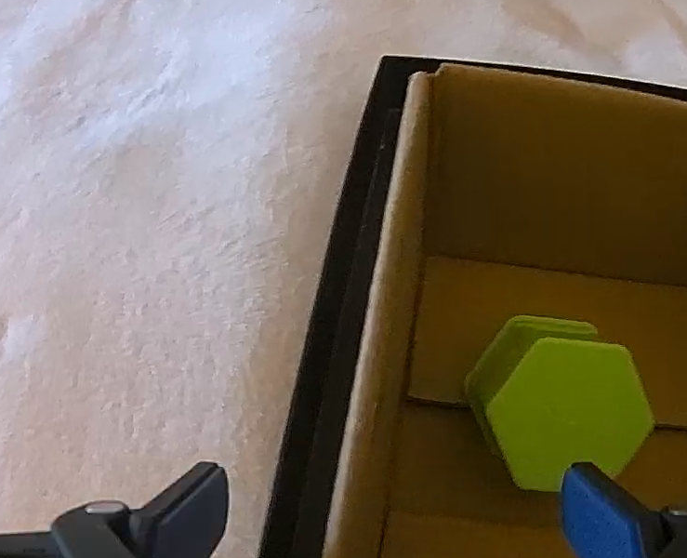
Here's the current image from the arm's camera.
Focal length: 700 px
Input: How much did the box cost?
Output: I can't tell the price of the box from a photo.
Input: How much farther off is pixel 156,141 than pixel 164,397, in cm? Use a full sentence.
Output: The additional distance from the camera to pixel 156,141, beyond pixel 164,397, is 10 cm.
Input: Which lies at a shorter distance from the camera: pixel 642,10 or the open brown cardboard box at 610,183? Use a full sentence.
Output: Between pixel 642,10 and the open brown cardboard box at 610,183, the one that comes first in depth is the open brown cardboard box at 610,183.
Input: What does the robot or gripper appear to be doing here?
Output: Picking or placing green hexagonal pieces
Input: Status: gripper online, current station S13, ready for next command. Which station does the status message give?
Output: S13
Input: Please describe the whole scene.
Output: An open cardboard box with a black outer edge sits on a pale, soft-looking fabric surface. Inside it are green hexagonal pieces that look stacked. Two gripper fingers with dark and blue pads reach in from the bottom of the view.
